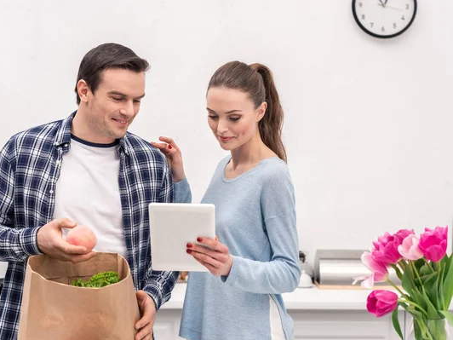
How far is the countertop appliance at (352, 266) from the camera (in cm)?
291.2
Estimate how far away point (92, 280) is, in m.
1.373
